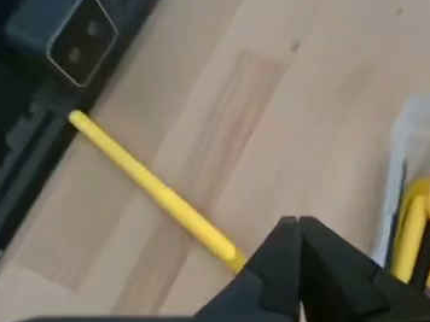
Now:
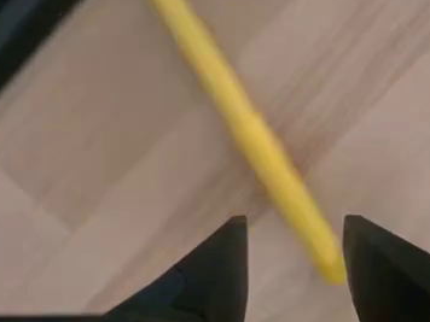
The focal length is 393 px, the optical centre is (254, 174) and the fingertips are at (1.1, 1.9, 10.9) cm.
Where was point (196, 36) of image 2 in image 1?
[124, 158]
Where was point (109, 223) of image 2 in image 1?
[97, 282]
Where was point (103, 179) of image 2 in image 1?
[89, 255]
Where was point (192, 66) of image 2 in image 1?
[127, 175]
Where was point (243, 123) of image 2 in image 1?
[163, 196]
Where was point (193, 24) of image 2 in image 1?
[121, 152]
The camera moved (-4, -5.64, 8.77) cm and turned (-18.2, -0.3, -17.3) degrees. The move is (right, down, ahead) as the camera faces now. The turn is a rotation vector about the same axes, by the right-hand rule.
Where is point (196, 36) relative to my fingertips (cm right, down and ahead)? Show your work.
In image 1: (124, 158)
Lens distortion: small
Without the rotation = (124, 158) rotated by (18.2, 0.3, 17.3) degrees = (147, -13)
Disparity in x = 147 - 196 = -49 px
Pixels from centre = 147 - 254 = -107 px
Depth = (focal length * move right - pixels from centre * move ahead) / disparity = (393 * (-4) - (-107) * 8.77) / (-49) = (-1572 - (-938.39)) / (-49) = -633.61 / (-49) = 12.9 cm
Right of the camera = (x - centre x) * depth / focal length = (196 - 254) * 12.9 / 393 = -1.9 cm
Down from the camera = (y - centre y) * depth / focal length = (36 - 174) * 12.9 / 393 = -4.5 cm
From the fingertips = (right, down, depth) - fingertips = (-1.9, -4.5, 12.9) - (1.1, 1.9, 10.9) = (-3.0, -6.4, 2.0) cm
Would closing now pinch that exact spot? no
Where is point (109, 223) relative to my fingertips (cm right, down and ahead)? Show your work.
In image 1: (97, 282)
Lens distortion: small
Without the rotation = (97, 282) rotated by (18.2, 0.3, 17.3) degrees = (96, 106)
Disparity in y = 106 - 223 = -117 px
Pixels from centre = 106 - 174 = -68 px
Depth = (focal length * move down - pixels from centre * move ahead) / disparity = (393 * (-5.64) - (-68) * 8.77) / (-117) = (-2216.52 - (-596.36)) / (-117) = -1620.16 / (-117) = 13.8 cm
Right of the camera = (x - centre x) * depth / focal length = (109 - 254) * 13.8 / 393 = -5.1 cm
Down from the camera = (y - centre y) * depth / focal length = (223 - 174) * 13.8 / 393 = 1.7 cm
From the fingertips = (right, down, depth) - fingertips = (-5.1, 1.7, 13.8) - (1.1, 1.9, 10.9) = (-6.2, -0.2, 2.9) cm
Would closing now pinch that exact spot? no
